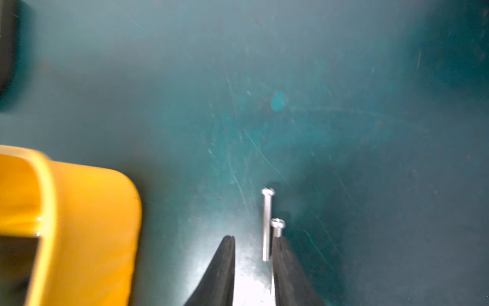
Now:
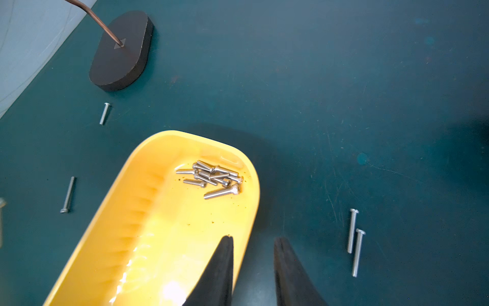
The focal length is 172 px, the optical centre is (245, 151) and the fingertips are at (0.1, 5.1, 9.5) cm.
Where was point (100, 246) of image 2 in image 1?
out of view
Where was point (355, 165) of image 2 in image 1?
[269, 114]
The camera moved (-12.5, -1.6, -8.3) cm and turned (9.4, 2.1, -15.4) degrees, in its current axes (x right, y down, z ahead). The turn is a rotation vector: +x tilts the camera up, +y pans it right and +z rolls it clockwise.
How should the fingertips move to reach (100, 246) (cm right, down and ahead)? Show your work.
In image 1: out of view, so can't triangulate
Depth by eye ≈ 20.0 cm
Right of the camera ≈ -17.0 cm
Down from the camera ≈ 10.3 cm
Offset = (right, down, depth) - fingertips = (-17.0, 10.3, 20.0) - (0.1, 5.1, 9.5) = (-17.1, 5.2, 10.5) cm
Between the fingers? no
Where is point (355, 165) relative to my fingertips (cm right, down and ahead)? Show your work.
In image 1: (269, 114)
Lens distortion: small
Corrected for the turn = (269, 114) rotated by (-9.4, -2.1, 15.4) degrees = (267, 149)
Parallax in x = 267 - 355 = -88 px
Pixels from centre = 267 - 245 = 22 px
Depth = (focal length × move right - pixels from centre × move ahead) / parallax = (172 × (-12.5) - 22 × (-8.3)) / (-88) = (-2150 - (-182.6)) / (-88) = -1967.4 / (-88) = 22.4 cm
Right of the camera = (x - centre x) × depth / focal length = (355 - 245) × 22.4 / 172 = 14.3 cm
Down from the camera = (y - centre y) × depth / focal length = (165 - 151) × 22.4 / 172 = 1.8 cm
Offset = (right, down, depth) - fingertips = (14.3, 1.8, 22.4) - (0.1, 5.1, 9.5) = (14.2, -3.3, 12.9) cm
Between the fingers? no
